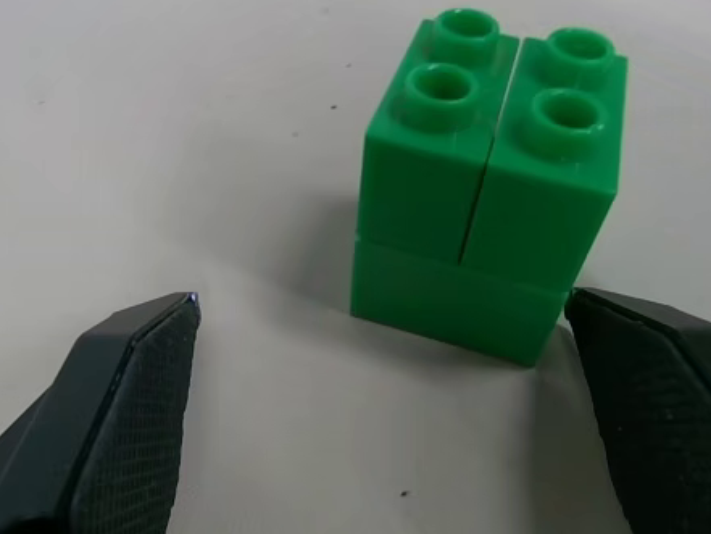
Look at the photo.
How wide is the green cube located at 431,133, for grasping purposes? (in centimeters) 1.6 cm
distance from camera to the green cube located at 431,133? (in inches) 3.3 in
